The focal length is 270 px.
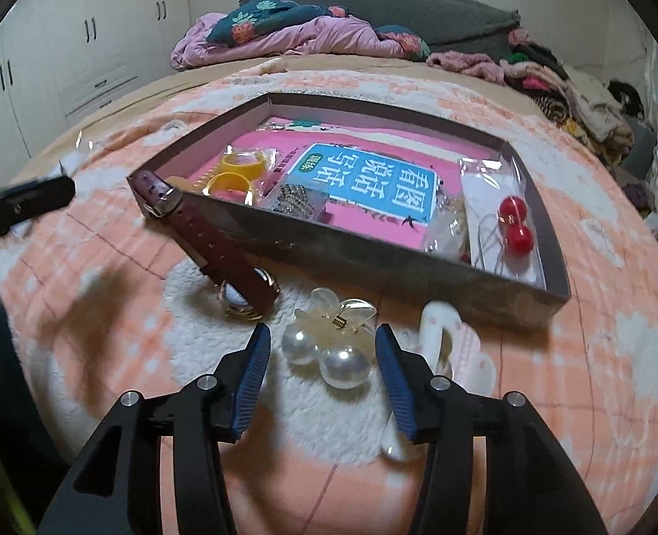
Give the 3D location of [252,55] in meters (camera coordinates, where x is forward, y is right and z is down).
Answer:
(1.092, -0.409, -1.157)

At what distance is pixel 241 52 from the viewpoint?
107.0 cm

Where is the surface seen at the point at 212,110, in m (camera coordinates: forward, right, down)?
(0.322, -0.170, -0.232)

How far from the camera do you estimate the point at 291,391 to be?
0.117 meters

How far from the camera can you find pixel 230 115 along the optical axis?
0.249 meters

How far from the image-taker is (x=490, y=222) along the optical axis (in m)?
0.131

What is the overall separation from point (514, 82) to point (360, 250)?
1.806 m

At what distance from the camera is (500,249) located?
126mm

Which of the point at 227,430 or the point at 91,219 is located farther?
the point at 91,219

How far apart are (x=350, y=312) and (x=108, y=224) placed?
22.4 cm

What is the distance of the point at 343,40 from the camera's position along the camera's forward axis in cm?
102.4

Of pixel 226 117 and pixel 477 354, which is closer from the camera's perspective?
pixel 477 354

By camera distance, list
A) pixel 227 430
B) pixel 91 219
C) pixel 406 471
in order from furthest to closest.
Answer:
pixel 91 219 → pixel 406 471 → pixel 227 430

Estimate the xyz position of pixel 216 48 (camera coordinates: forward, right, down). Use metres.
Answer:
(1.042, -0.624, -1.232)

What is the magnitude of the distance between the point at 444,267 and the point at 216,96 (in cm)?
57.8

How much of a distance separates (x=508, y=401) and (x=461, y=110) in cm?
56.1

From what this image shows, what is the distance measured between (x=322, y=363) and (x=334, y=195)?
0.126 metres

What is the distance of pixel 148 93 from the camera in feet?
2.394

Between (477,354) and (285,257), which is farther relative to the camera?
(285,257)

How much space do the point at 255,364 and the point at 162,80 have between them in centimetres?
158.6

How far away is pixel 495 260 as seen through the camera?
0.413 ft

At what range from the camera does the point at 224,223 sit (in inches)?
5.84

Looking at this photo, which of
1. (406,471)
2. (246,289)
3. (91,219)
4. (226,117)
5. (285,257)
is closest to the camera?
(406,471)
